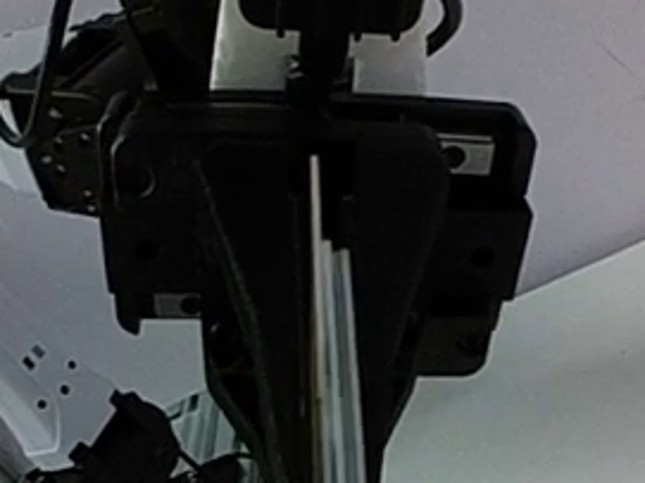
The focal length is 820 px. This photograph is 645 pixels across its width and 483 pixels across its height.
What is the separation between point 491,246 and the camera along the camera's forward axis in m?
0.192

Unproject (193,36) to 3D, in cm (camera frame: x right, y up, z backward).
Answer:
(-3.9, 6.3, -24.3)

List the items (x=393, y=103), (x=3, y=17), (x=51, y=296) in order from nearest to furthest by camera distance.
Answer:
(x=393, y=103) → (x=3, y=17) → (x=51, y=296)

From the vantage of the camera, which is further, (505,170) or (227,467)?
(227,467)

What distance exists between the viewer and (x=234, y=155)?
0.165 meters

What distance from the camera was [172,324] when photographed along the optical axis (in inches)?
28.61

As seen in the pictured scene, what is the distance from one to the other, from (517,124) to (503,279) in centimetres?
3.7

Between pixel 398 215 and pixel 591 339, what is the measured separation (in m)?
0.471

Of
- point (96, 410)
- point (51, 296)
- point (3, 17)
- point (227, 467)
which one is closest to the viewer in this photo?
point (96, 410)

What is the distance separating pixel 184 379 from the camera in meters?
0.760

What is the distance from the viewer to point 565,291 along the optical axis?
2.123ft

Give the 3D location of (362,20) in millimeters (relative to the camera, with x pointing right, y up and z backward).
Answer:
(8, 44, -158)

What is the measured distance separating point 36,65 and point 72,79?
3.8cm

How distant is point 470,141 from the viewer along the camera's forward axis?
0.188m

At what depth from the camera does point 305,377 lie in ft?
0.442

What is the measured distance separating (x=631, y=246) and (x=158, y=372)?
44.2 centimetres

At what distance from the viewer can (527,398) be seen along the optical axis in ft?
1.862

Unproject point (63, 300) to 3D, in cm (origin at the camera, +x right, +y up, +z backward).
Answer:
(-23.5, -5.0, -71.8)

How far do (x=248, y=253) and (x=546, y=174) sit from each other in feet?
1.747

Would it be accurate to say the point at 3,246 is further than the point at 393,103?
Yes

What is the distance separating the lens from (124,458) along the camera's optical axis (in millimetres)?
515

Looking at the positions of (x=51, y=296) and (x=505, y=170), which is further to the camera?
(x=51, y=296)

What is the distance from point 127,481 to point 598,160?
43.4 centimetres
